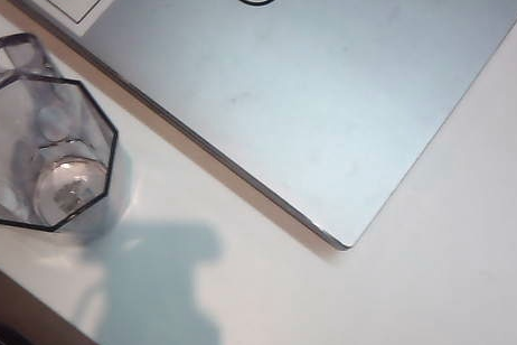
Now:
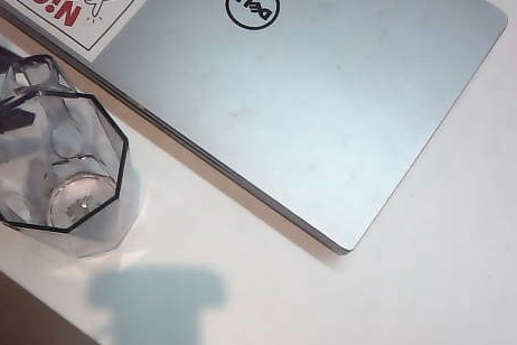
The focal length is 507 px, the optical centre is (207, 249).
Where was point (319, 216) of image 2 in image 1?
[318, 210]
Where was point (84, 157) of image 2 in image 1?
[73, 140]
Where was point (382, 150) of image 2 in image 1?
[386, 141]
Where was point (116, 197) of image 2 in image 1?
[106, 193]
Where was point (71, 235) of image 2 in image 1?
[56, 233]
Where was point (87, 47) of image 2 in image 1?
[76, 20]
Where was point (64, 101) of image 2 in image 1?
[49, 85]
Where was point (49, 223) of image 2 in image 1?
[36, 210]
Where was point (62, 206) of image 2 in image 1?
[49, 191]
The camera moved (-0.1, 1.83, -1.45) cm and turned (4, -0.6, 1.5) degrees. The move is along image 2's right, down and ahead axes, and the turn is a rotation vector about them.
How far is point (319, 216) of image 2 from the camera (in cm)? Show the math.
Same point in image 1: (318, 210)
Lens distortion: small
Corrected for the turn = (318, 210) rotated by (-4, 0.6, -1.5) degrees = (323, 242)
Disparity in y = 242 - 216 = 26 px
Pixels from centre = 242 - 249 = -7 px
Depth = (focal length * move down - pixels from centre * move ahead) / disparity = (507 * 1.83 - (-7) * (-1.45)) / 26 = (927.81 - 10.15) / 26 = 917.66 / 26 = 35.3 cm
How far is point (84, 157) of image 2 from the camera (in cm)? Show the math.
Same point in image 1: (73, 140)
Lens distortion: small
Corrected for the turn = (73, 140) rotated by (-4, 0.6, -1.5) degrees = (78, 180)
Disparity in y = 180 - 157 = 23 px
Pixels from centre = 180 - 249 = -69 px
Depth = (focal length * move down - pixels from centre * move ahead) / disparity = (507 * 1.83 - (-69) * (-1.45)) / 23 = (927.81 - 100.05) / 23 = 827.76 / 23 = 36.0 cm
